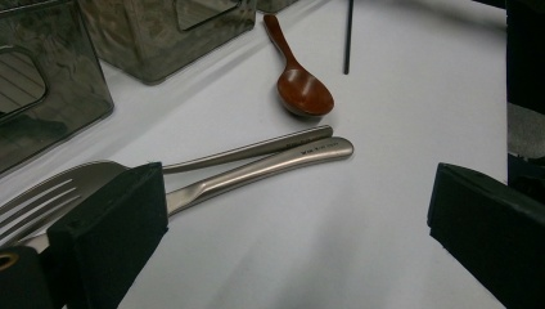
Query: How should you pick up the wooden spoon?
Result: Grip it by its handle
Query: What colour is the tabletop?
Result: White
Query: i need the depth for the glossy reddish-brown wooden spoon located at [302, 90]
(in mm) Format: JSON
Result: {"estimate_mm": 214}
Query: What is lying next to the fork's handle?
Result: Another metal utensil's handle is lying next to the fork's handle.
